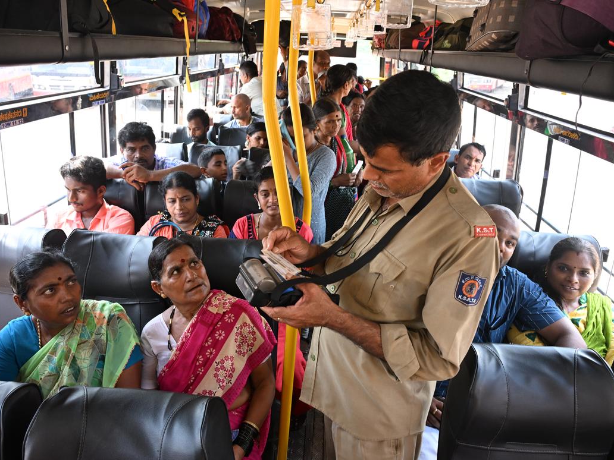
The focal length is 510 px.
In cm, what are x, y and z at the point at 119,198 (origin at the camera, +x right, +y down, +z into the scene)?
(-154, -26, 419)

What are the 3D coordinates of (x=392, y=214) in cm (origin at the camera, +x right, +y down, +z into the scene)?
(26, -5, 153)

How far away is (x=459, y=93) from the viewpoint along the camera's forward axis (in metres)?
6.21

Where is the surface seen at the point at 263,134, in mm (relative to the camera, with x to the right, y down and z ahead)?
(-406, -904, 4792)

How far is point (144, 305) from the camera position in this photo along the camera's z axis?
9.09 feet

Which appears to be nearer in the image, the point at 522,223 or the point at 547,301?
the point at 547,301

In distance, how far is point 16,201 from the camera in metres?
4.04

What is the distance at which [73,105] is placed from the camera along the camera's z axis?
3886mm

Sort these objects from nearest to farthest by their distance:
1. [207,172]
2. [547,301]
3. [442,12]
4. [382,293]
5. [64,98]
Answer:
[382,293] < [547,301] < [64,98] < [207,172] < [442,12]

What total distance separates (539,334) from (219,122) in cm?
643

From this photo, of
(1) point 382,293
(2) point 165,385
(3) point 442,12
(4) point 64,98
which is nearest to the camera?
(1) point 382,293

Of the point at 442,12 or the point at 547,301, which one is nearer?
the point at 547,301

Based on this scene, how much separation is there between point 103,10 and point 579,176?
3.46m

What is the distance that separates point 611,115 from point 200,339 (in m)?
2.78

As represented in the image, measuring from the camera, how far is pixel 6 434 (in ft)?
4.61

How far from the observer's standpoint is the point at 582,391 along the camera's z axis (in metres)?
1.60

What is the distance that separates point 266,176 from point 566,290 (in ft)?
6.39

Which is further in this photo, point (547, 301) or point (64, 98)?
point (64, 98)

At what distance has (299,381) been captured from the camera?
2.71m

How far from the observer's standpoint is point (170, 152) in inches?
230

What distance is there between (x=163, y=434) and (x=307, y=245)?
2.26 ft

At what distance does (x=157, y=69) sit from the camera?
5.94m

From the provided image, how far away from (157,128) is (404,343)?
21.8 ft
